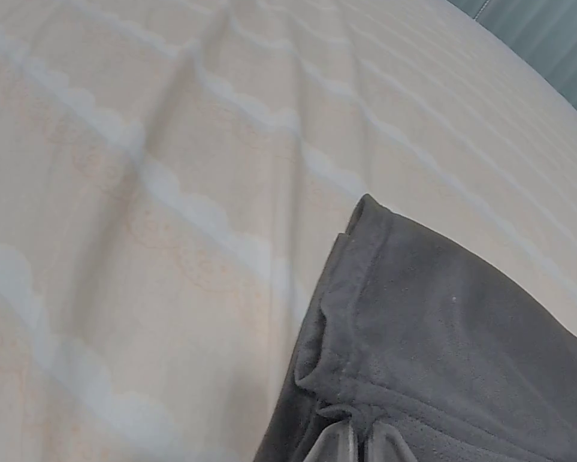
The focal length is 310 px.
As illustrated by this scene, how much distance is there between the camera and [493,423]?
105mm

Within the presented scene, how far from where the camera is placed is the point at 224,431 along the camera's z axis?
92mm

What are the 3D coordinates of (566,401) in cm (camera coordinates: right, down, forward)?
(16.7, 10.3, 12.3)

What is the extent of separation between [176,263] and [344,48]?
9.97 inches

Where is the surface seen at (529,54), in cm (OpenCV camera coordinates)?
(100.7, -83.4, 101.6)

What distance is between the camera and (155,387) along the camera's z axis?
0.10 m

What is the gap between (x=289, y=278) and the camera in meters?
0.13

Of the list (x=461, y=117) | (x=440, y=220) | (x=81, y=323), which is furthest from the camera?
(x=461, y=117)

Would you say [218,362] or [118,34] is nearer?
[218,362]

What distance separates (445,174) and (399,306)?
13.2 cm

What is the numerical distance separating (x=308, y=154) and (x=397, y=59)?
0.22m

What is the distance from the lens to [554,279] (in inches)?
7.27

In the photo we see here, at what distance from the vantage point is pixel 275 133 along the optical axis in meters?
0.18

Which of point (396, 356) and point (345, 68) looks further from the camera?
point (345, 68)

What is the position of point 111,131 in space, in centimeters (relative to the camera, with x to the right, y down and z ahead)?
(-9.0, -5.0, 14.8)

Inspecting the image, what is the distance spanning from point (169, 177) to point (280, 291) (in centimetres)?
7.3

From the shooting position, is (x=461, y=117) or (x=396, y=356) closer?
(x=396, y=356)

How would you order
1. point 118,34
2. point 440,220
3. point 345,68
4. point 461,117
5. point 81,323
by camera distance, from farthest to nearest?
point 461,117 → point 345,68 → point 118,34 → point 440,220 → point 81,323

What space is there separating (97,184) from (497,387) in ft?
0.67

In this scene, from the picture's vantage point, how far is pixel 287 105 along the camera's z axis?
19.3 cm

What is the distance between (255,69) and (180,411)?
0.684 ft

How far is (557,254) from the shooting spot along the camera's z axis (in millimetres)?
205

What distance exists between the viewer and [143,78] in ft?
0.58
